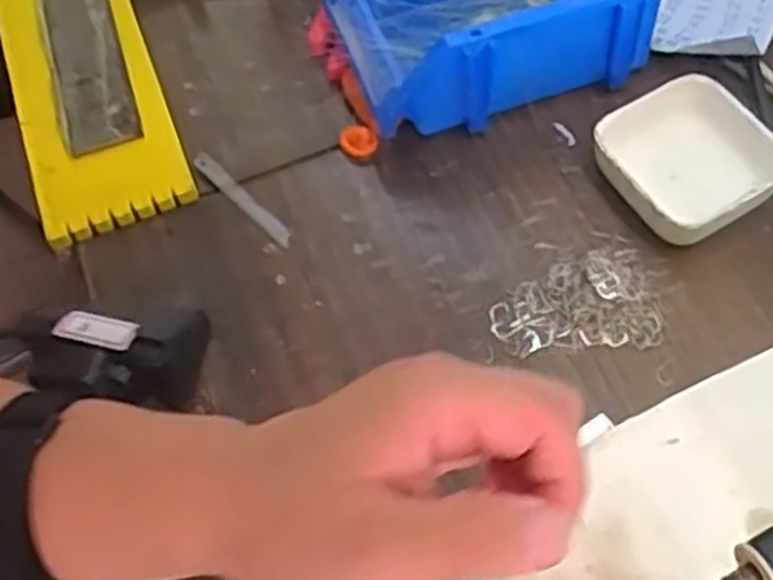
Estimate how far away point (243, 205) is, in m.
0.509
